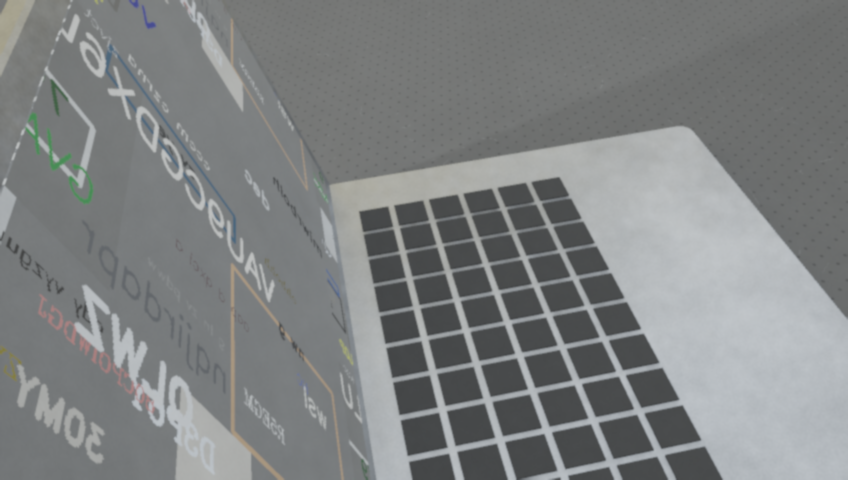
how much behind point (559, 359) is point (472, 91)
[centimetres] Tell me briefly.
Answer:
18.4 centimetres, approximately.
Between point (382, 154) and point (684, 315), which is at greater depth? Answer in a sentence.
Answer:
It would be point (382, 154).
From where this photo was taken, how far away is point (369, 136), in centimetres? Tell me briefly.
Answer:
About 46.8 centimetres.
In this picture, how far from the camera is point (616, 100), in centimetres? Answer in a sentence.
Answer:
I'd estimate 48.0 centimetres.
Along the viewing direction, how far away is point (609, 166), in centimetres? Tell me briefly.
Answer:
Approximately 41.1 centimetres.
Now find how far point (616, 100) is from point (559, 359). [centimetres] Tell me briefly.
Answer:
Straight line: 22.7 centimetres.
